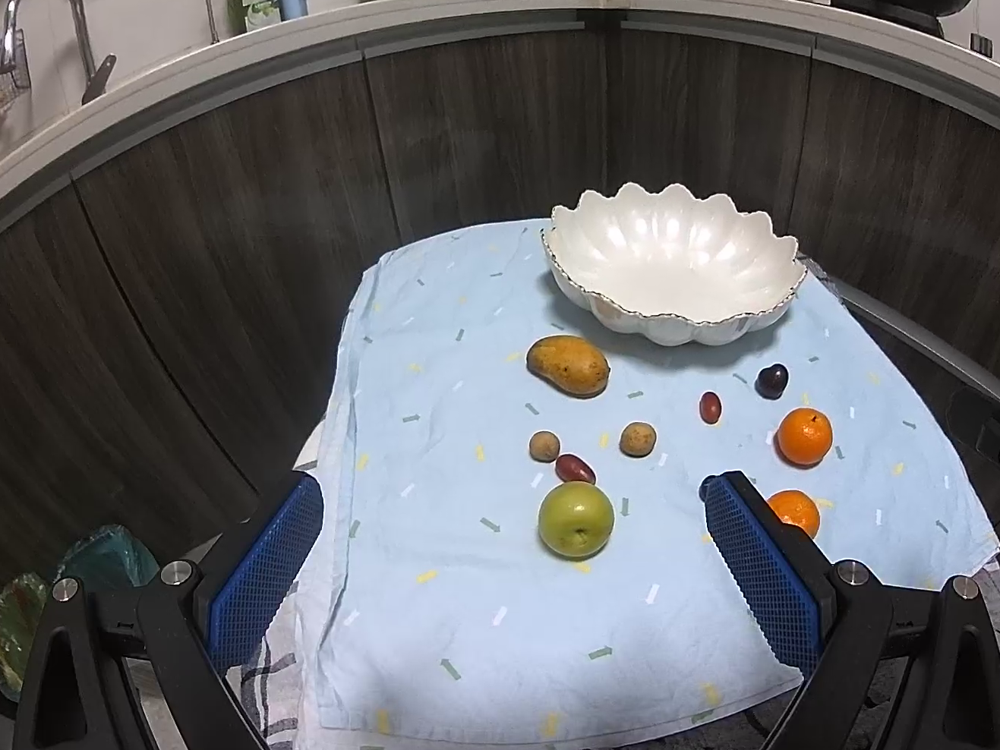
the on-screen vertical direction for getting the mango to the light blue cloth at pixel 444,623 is down
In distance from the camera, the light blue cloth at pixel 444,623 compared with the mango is closer.
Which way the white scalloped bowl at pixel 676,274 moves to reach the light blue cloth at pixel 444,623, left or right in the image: left.
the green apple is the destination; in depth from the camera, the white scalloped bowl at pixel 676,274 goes closer
